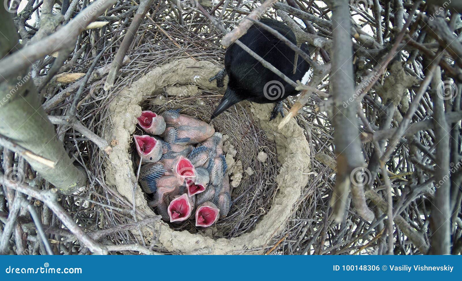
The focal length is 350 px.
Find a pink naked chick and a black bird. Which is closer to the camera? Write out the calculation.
Pink naked chick: at (185, 128), depth ≈ 34.9 cm
Black bird: at (257, 73), depth ≈ 27.8 cm
Compare the depths: 27.8 < 34.9
Closer to the camera: black bird
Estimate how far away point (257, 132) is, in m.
0.35
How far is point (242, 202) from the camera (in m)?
0.35
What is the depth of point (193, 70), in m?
0.32
